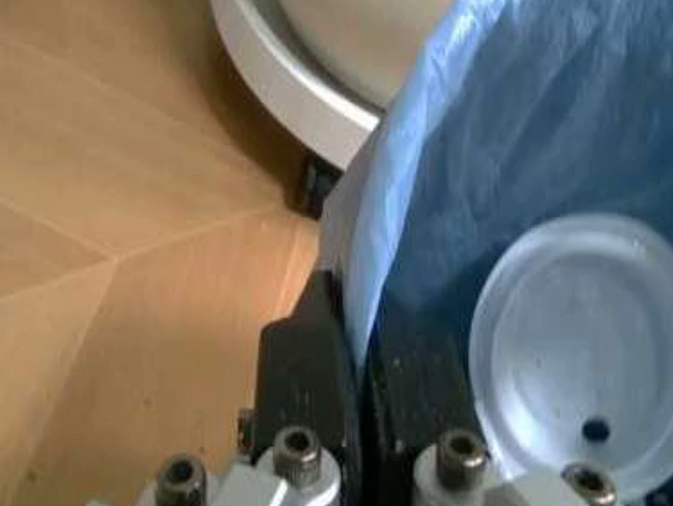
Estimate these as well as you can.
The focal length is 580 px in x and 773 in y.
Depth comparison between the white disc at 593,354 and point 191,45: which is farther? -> Point 191,45.
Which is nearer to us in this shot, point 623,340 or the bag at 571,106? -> The bag at 571,106.
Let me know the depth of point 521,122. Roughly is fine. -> 20 centimetres.
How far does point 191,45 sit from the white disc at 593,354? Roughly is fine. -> 52 centimetres.
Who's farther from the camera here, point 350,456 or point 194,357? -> Point 194,357.
